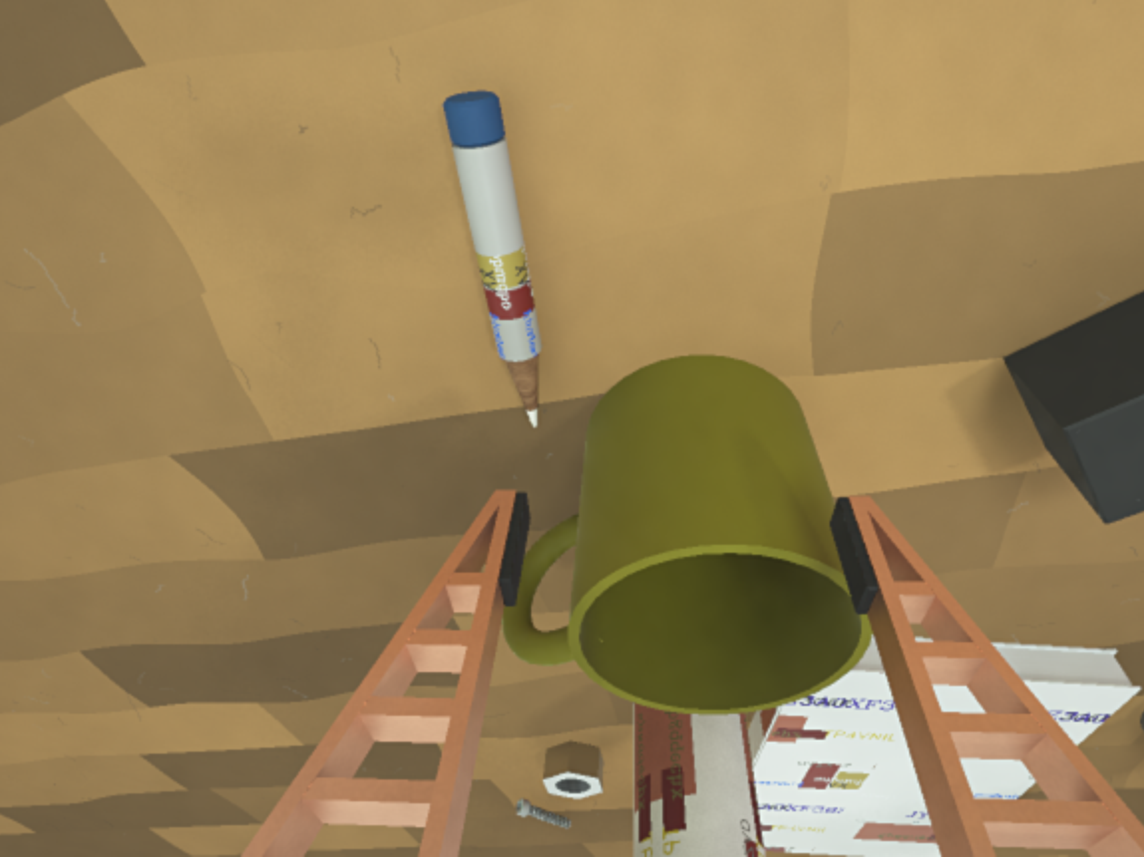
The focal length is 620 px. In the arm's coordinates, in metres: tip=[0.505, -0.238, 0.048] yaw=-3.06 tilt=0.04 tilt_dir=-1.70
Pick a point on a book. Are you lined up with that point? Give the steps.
Book: at (862, 762)
Where the gripper would land: (665, 328)
Gap right in the picture ≈ 0.114 m
Gap up in the picture ≈ -0.258 m
Picture right, in the arm's axes = (cos(yaw), sin(yaw)) = (cos(-3.06), sin(-3.06)) = (-0.997, -0.082)
Picture up, in the arm's axes = (-sin(yaw), cos(yaw)) = (0.082, -0.997)
Move = gap right × picture right + gap up × picture up = 0.114 × (-0.997, -0.082) + (-0.258) × (0.082, -0.997) = (-0.135, 0.248) m
Target = tip + move = (0.505, -0.238) + (-0.135, 0.248) = (0.370, 0.010) m
Length of the move = √((-0.135)² + 0.248²) = 0.282 m
Lined up (within 0.02 m)? 0.282 ≥ 0.02, so no
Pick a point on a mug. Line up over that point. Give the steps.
Mug: at (689, 494)
Where the gripper would land: (665, 328)
Gap right in the picture ≈ 0.004 m
Gap up in the picture ≈ -0.010 m
Picture right, in the arm's axes = (cos(yaw), sin(yaw)) = (cos(-3.06), sin(-3.06)) = (-0.997, -0.082)
Picture up, in the arm's axes = (-sin(yaw), cos(yaw)) = (0.082, -0.997)
Move = gap right × picture right + gap up × picture up = 0.004 × (-0.997, -0.082) + (-0.010) × (0.082, -0.997) = (-0.005, 0.010) m
Target = tip + move = (0.505, -0.238) + (-0.005, 0.010) = (0.500, -0.228) m
Length of the move = √((-0.005)² + 0.010²) = 0.011 m
Lined up already (within 0.02 m)? 0.011 < 0.02, so yes
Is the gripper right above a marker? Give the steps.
Marker: at (496, 233)
Where the gripper would land: (665, 328)
Gap right in the picture ≈ -0.046 m
Gap up in the picture ≈ 0.038 m
Picture right, in the arm's axes = (cos(yaw), sin(yaw)) = (cos(-3.06), sin(-3.06)) = (-0.997, -0.082)
Picture up, in the arm's axes = (-sin(yaw), cos(yaw)) = (0.082, -0.997)
Move = gap right × picture right + gap up × picture up = -0.046 × (-0.997, -0.082) + 0.038 × (0.082, -0.997) = (0.049, -0.034) m
Target = tip + move = (0.505, -0.238) + (0.049, -0.034) = (0.554, -0.272) m
Length of the move = √(0.049² + (-0.034)²) = 0.060 m
Lined up (within 0.02 m)? 0.060 ≥ 0.02, so no
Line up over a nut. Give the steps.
Nut: at (573, 766)
Where the gripper would land: (665, 328)
Gap right in the picture ≈ -0.041 m
Gap up in the picture ≈ -0.285 m
Picture right, in the arm's axes = (cos(yaw), sin(yaw)) = (cos(-3.06), sin(-3.06)) = (-0.997, -0.082)
Picture up, in the arm's axes = (-sin(yaw), cos(yaw)) = (0.082, -0.997)
Move = gap right × picture right + gap up × picture up = -0.041 × (-0.997, -0.082) + (-0.285) × (0.082, -0.997) = (0.018, 0.288) m
Target = tip + move = (0.505, -0.238) + (0.018, 0.288) = (0.523, 0.050) m
Length of the move = √(0.018² + 0.288²) = 0.289 m
Lined up already (within 0.02 m)? 0.289 ≥ 0.02, so no
